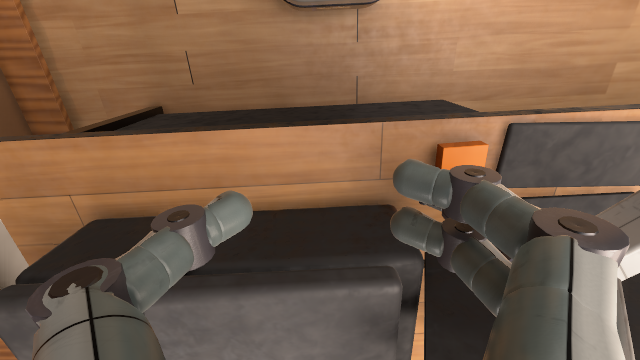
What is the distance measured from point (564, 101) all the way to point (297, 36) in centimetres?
131.5

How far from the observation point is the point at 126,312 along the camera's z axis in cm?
6.5

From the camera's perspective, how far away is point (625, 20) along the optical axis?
1.196m

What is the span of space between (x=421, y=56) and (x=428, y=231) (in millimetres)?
1333

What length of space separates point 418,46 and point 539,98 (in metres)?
0.661

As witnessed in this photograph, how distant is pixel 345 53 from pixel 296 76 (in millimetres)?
242

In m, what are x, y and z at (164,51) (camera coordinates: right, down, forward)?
(-0.684, -0.565, 1.208)

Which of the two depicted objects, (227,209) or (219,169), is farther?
(219,169)

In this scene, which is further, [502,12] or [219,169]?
[502,12]

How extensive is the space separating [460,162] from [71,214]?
95.2cm

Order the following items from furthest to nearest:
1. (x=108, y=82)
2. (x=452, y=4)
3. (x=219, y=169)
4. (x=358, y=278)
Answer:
(x=108, y=82), (x=452, y=4), (x=219, y=169), (x=358, y=278)

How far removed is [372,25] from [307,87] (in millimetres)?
381

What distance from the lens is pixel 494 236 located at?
3.12 inches

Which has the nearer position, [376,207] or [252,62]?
[376,207]

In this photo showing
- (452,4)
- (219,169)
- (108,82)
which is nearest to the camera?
(219,169)

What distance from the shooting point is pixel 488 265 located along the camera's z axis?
0.088 meters

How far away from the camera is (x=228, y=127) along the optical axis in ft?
2.065

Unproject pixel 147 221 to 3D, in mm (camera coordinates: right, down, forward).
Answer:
(-410, 99, 653)

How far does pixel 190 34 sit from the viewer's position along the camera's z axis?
3.881 ft

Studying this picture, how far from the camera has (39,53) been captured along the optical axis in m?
1.144

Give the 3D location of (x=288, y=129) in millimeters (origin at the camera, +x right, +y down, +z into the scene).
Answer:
(-70, -113, 613)

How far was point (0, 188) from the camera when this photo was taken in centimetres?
65.7

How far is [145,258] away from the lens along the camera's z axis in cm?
8.3
